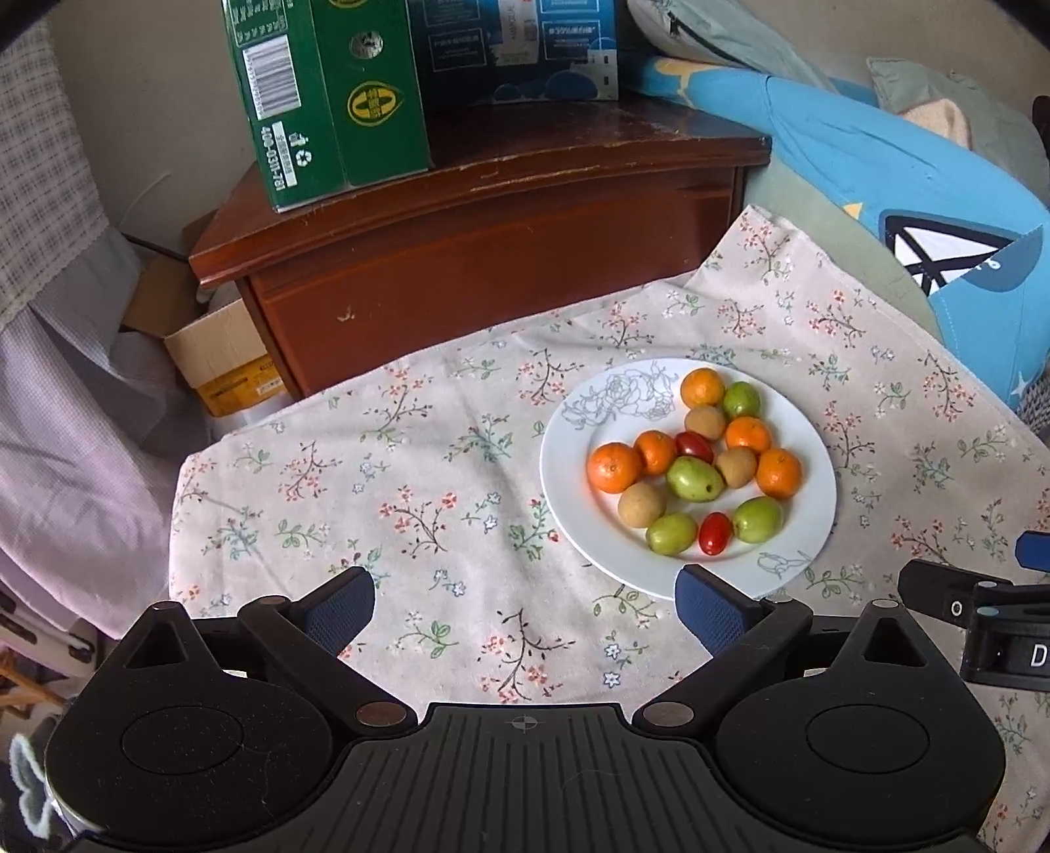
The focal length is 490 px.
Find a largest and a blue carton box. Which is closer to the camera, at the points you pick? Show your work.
Largest: pixel (613, 468), depth ≈ 29.6 cm
Blue carton box: pixel (518, 46), depth ≈ 41.8 cm
Compare the depths: 29.6 < 41.8
Answer: largest
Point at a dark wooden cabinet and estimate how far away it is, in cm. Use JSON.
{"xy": [498, 242], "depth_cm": 36.5}
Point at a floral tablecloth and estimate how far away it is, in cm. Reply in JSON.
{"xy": [407, 459], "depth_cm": 35.2}
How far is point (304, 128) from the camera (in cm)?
24.2
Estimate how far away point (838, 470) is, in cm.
31.3
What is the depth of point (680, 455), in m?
0.32
